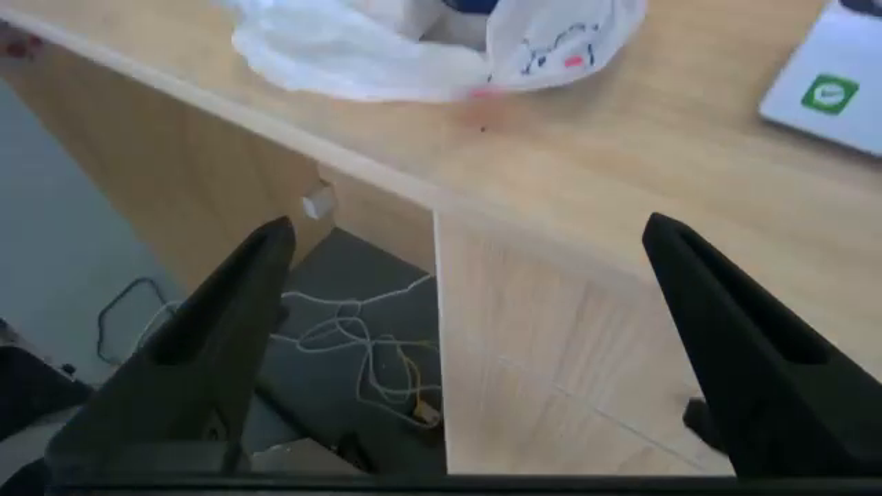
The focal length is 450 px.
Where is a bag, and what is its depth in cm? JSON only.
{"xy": [412, 50], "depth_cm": 25.0}
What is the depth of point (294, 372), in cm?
120.9
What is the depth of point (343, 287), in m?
1.32
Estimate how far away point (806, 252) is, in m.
0.21
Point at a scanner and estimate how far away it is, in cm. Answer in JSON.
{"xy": [834, 90], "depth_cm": 22.2}
